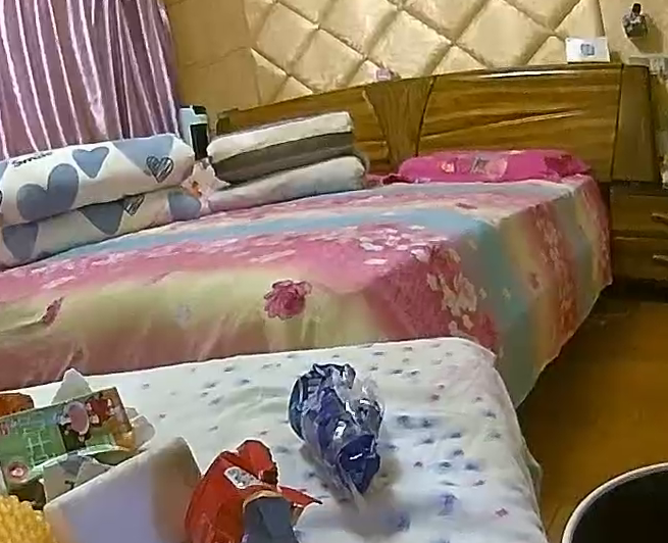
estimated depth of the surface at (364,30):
284.4 centimetres
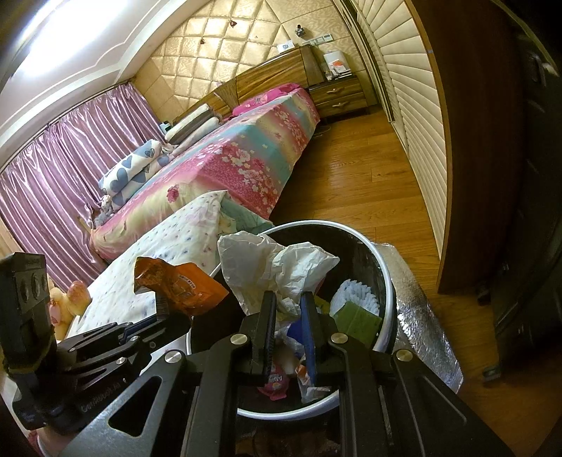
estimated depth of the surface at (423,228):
66.6 centimetres
